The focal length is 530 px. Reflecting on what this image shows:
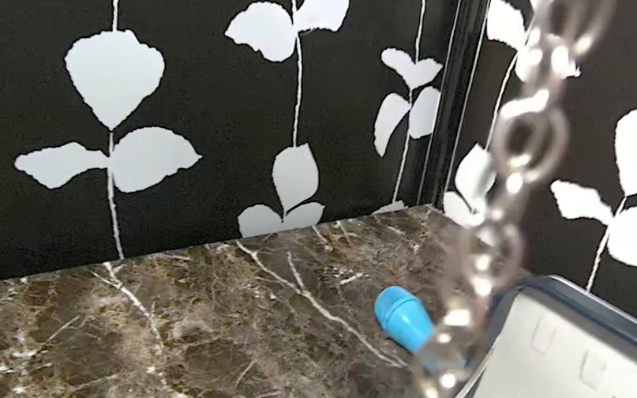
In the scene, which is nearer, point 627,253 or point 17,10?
point 17,10

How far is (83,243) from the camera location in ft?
2.105

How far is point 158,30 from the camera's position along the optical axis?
0.592 m

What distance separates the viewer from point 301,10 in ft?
2.182

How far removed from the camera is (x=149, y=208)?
667 mm

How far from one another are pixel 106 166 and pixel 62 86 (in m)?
0.095

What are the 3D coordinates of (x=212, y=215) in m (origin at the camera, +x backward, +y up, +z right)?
(-0.716, -0.022, -0.141)

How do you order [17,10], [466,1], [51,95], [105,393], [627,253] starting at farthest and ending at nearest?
[466,1]
[627,253]
[51,95]
[17,10]
[105,393]

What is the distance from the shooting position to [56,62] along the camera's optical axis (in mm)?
556

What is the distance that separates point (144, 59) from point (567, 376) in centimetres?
51.4

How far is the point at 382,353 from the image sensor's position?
0.541 metres

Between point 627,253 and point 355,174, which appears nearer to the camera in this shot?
point 627,253

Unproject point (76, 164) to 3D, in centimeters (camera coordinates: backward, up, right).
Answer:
(-60.3, 3.4, -27.0)

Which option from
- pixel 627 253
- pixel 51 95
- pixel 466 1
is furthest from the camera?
pixel 466 1

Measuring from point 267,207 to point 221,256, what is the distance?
0.116 metres

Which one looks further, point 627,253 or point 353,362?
point 627,253

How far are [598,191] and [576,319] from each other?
465mm

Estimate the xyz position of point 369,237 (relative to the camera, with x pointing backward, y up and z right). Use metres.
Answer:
(-0.756, -0.053, 0.075)

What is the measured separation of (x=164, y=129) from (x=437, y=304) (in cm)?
37.9

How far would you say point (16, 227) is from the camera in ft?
1.960

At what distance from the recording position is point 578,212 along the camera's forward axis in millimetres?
684

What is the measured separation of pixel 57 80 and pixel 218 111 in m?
0.179

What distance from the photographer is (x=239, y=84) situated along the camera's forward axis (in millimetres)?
664
